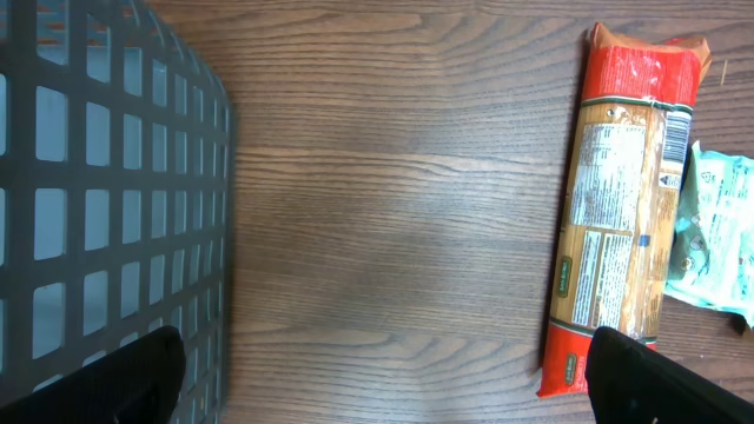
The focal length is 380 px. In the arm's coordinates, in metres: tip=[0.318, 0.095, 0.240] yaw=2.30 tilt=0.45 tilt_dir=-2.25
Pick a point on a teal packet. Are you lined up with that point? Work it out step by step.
Teal packet: pixel (710, 269)
Where the gripper would land: (398, 247)
Error right in the image ≈ 0.242 m
Error up in the image ≈ -0.010 m
Image right, in the arm's axes = (cos(yaw), sin(yaw)) = (cos(2.30), sin(2.30)) = (-0.666, 0.746)
Image up, in the arm's axes = (-sin(yaw), cos(yaw)) = (-0.746, -0.666)
Move = error right · image right + error up · image up = 0.242 · (-0.666, 0.746) + (-0.010) · (-0.746, -0.666) = (-0.154, 0.187) m
Target = tip + move = (0.318, 0.095) + (-0.154, 0.187) = (0.164, 0.282) m
Distance to move = √((-0.154)² + 0.187²) = 0.242 m
Lined up (within 0.02 m)? 0.242 ≥ 0.02, so no
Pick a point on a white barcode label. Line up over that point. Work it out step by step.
White barcode label: pixel (679, 118)
Where the gripper would land: (398, 247)
Error right in the image ≈ 0.214 m
Error up in the image ≈ 0.106 m
Image right, in the arm's axes = (cos(yaw), sin(yaw)) = (cos(2.30), sin(2.30)) = (-0.666, 0.746)
Image up, in the arm's axes = (-sin(yaw), cos(yaw)) = (-0.746, -0.666)
Move = error right · image right + error up · image up = 0.214 · (-0.666, 0.746) + 0.106 · (-0.746, -0.666) = (-0.222, 0.089) m
Target = tip + move = (0.318, 0.095) + (-0.222, 0.089) = (0.096, 0.184) m
Distance to move = √((-0.222)² + 0.089²) = 0.239 m
Lined up already (within 0.02 m)? 0.239 ≥ 0.02, so no
